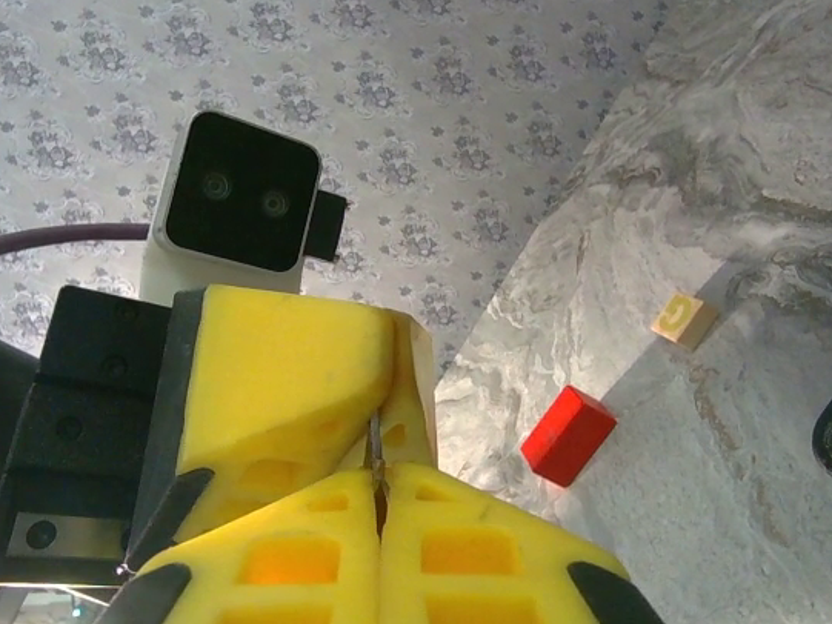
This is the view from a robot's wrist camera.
The width across the tan block near (678, 317) works out to 3.0 centimeters.
distance from the red block near (566, 435) to the key near (376, 440) is roughly 33.5 centimeters
